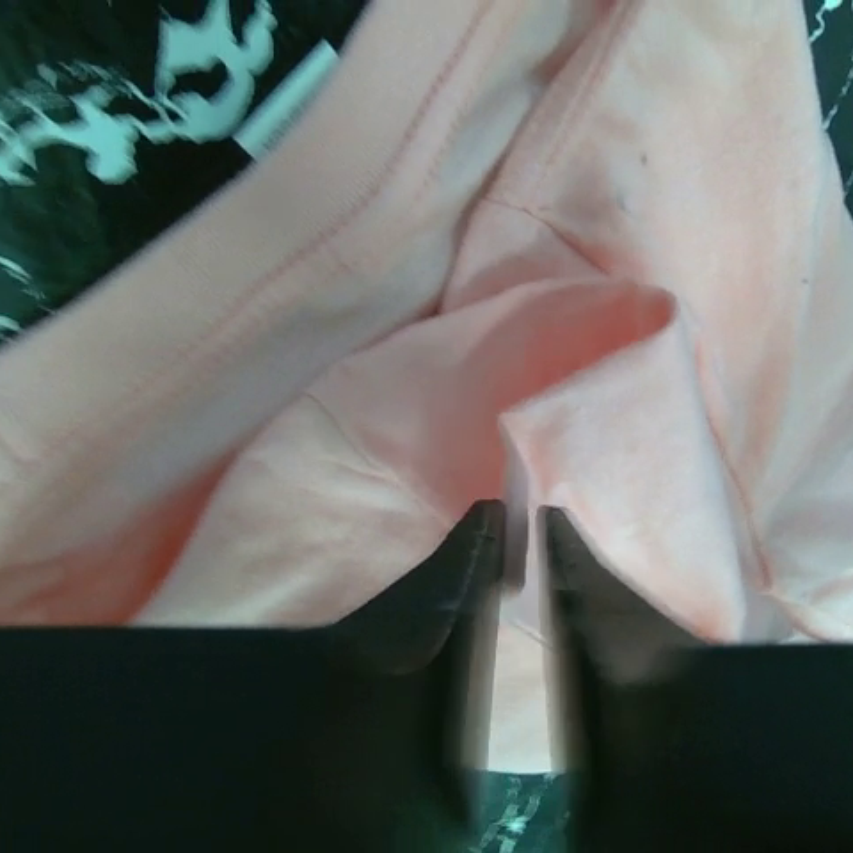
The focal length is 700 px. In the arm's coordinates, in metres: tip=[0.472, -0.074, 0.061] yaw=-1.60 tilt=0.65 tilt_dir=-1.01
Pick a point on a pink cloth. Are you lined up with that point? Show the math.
Pink cloth: at (546, 262)
Going straight down, the gripper lands at: (512, 517)
Offset right in the image ≈ 0.031 m
Offset up in the image ≈ 0.043 m
Image right, in the arm's axes = (cos(yaw), sin(yaw)) = (cos(-1.60), sin(-1.60)) = (-0.029, -1.000)
Image up, in the arm's axes = (-sin(yaw), cos(yaw)) = (1.000, -0.029)
Move = offset right * image right + offset up * image up = 0.031 * (-0.029, -1.000) + 0.043 * (1.000, -0.029) = (0.042, -0.032) m
Target = tip + move = (0.472, -0.074) + (0.042, -0.032) = (0.514, -0.106) m
Length of the move = sqrt(0.042^2 + (-0.032)^2) = 0.053 m
Lined up (within 0.02 m)? 0.053 >= 0.02, so no
